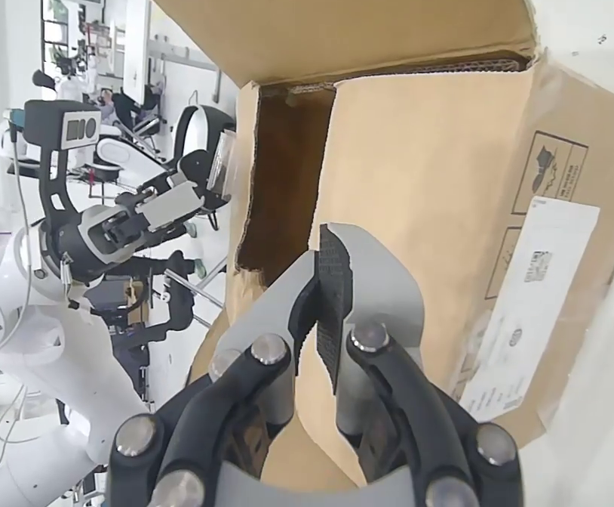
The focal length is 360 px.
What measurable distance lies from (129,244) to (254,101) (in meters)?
0.158

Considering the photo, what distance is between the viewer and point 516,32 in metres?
0.117

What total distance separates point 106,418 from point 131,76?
205.5 cm

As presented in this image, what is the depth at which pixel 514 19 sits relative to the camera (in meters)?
0.113

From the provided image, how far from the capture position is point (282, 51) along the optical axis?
231 mm

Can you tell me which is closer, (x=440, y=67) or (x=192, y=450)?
(x=192, y=450)

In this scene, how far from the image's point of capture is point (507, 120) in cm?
12.6

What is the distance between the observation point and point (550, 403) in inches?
9.70

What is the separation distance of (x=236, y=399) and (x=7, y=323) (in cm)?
35.2

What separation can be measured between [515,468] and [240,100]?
0.339m

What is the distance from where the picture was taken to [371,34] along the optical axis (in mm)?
164

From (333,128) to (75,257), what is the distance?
0.810 feet

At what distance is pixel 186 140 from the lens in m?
2.259

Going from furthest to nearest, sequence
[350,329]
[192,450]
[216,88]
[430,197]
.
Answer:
[216,88] > [430,197] > [350,329] > [192,450]

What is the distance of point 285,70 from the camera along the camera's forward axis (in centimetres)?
25.7

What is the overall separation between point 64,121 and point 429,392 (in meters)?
0.339

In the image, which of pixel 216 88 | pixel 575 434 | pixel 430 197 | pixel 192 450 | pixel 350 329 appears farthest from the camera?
pixel 216 88

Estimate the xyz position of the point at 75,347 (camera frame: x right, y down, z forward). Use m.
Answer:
(-0.246, 0.099, 0.388)

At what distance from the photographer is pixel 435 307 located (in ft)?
0.517

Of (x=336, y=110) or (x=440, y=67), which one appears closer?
(x=440, y=67)

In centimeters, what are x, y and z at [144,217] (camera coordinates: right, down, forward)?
(-13.3, -2.9, 30.1)

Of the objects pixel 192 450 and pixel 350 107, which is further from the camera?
pixel 350 107

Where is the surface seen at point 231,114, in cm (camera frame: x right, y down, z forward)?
(-50.7, -91.9, 241.4)
